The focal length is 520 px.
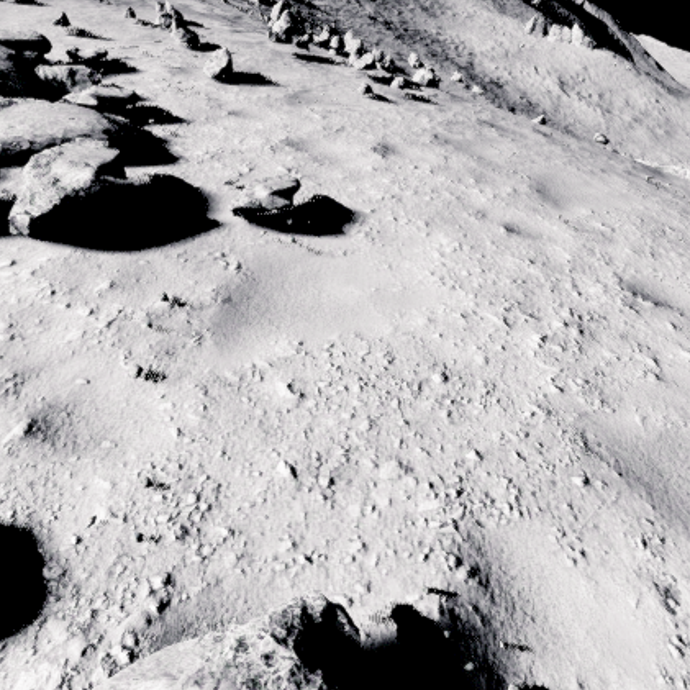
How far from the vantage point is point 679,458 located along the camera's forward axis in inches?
101

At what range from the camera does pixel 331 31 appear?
39.1 meters

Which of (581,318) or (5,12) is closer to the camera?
(581,318)

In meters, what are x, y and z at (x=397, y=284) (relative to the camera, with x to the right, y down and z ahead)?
(0.41, -0.43, 3.94)

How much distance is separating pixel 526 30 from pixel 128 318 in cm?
9315

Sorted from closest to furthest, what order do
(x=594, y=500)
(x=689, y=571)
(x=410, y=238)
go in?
1. (x=689, y=571)
2. (x=594, y=500)
3. (x=410, y=238)

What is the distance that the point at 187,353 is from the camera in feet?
10.1

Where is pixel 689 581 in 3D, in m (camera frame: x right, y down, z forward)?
(1.45, 0.99, 1.96)

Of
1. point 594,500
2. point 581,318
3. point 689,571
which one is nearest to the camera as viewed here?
point 689,571

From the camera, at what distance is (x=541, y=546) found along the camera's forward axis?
2077mm

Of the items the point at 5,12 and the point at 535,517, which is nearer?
the point at 535,517

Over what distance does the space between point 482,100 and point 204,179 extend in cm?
4474

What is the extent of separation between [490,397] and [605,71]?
82.5 meters

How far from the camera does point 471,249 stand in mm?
4566

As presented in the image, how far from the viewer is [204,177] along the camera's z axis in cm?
536

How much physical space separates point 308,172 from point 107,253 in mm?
2427

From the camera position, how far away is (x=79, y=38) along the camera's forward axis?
1024cm

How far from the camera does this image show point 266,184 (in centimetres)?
452

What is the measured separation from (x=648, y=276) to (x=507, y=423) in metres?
2.67

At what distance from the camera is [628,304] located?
3.97 m

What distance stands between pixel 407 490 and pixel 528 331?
173cm

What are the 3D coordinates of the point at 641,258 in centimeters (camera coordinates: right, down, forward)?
(278, -80, 475)

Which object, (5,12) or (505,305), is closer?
(505,305)
